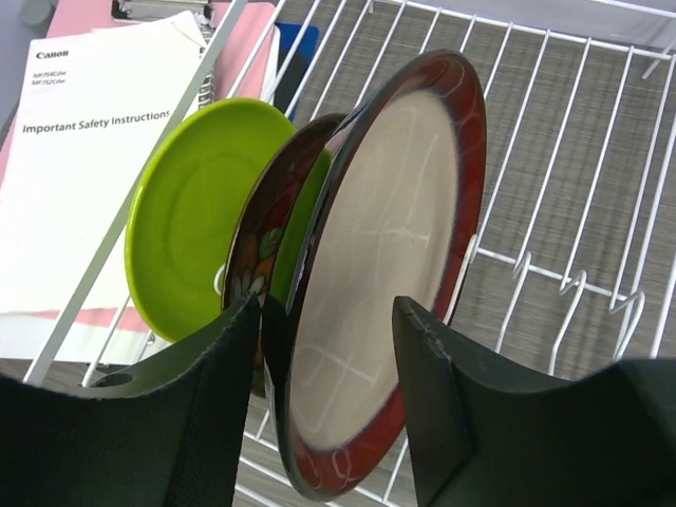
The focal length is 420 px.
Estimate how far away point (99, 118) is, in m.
0.349
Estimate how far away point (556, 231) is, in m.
0.298
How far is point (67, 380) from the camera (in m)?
0.315
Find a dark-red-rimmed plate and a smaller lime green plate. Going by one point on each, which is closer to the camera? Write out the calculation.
Dark-red-rimmed plate: pixel (395, 216), depth: about 19.0 cm
Smaller lime green plate: pixel (198, 180), depth: about 21.6 cm
Depths: 19.0 < 21.6
Closer to the camera: dark-red-rimmed plate
